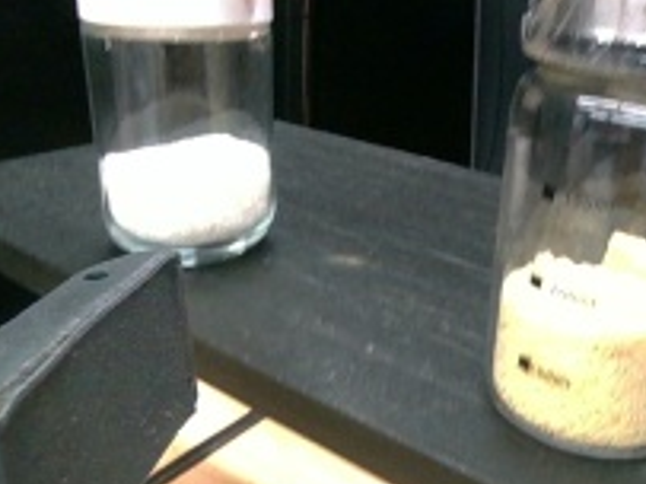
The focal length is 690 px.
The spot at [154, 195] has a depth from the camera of 9 inches.
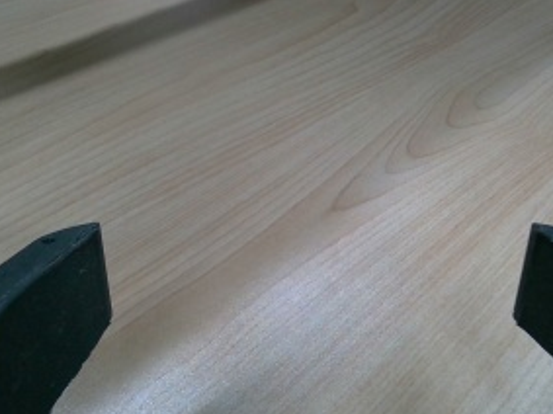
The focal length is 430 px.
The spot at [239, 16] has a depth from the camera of 11 inches.
